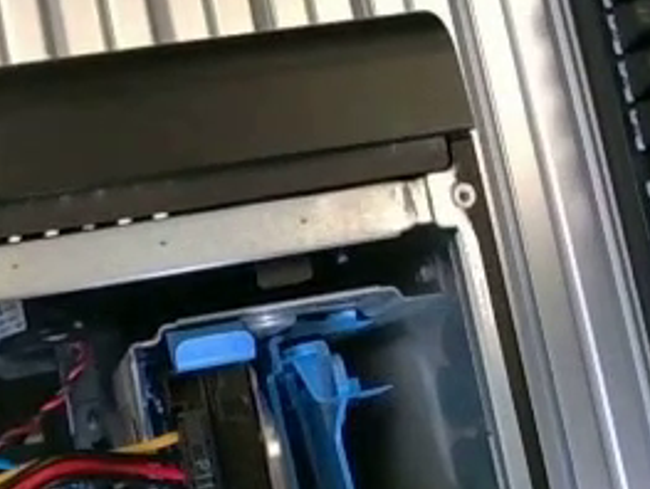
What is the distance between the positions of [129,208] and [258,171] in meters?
0.026

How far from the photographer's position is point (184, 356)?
0.617 feet

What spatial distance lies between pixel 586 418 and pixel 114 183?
25.9 cm

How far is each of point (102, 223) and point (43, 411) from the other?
0.239 ft

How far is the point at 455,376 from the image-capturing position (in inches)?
8.70

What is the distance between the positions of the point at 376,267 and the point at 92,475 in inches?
3.00

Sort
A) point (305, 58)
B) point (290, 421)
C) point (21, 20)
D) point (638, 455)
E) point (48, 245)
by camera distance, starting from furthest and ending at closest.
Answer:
point (638, 455) > point (21, 20) > point (290, 421) > point (305, 58) > point (48, 245)

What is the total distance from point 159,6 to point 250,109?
0.661ft

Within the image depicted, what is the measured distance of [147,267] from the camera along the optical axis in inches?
7.14

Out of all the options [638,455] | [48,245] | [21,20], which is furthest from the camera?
[638,455]

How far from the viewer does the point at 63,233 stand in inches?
7.11

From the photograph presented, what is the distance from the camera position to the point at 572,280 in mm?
397

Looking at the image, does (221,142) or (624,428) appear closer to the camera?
(221,142)

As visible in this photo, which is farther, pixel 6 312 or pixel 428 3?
pixel 428 3

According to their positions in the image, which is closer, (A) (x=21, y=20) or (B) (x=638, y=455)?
(A) (x=21, y=20)

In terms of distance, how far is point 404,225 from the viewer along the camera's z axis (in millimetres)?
197

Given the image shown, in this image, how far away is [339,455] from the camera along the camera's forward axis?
0.221 m

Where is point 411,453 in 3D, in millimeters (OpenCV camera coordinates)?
(21, 51, 240)

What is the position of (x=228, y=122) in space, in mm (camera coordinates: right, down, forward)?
(-19, -24, 191)

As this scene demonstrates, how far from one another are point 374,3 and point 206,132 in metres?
0.227

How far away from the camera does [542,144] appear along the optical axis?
406 millimetres

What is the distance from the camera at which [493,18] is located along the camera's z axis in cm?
41.3

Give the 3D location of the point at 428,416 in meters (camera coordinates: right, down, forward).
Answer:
(0.024, 0.042, 0.238)
